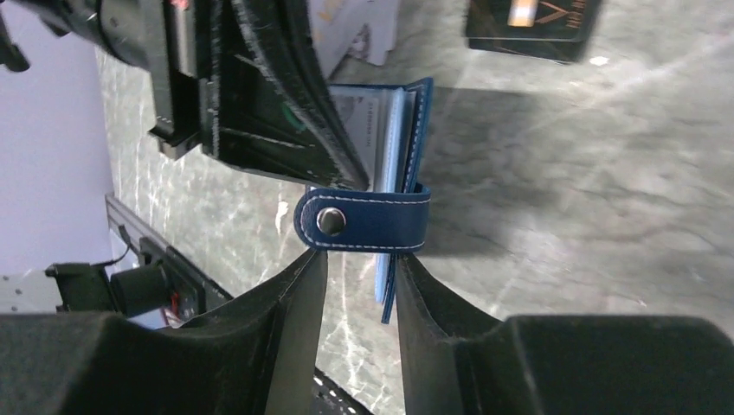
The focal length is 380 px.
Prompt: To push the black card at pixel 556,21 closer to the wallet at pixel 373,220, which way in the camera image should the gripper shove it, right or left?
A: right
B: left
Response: B

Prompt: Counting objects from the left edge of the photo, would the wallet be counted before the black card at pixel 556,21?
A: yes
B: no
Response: A

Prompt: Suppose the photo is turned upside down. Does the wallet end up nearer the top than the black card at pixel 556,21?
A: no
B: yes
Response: B

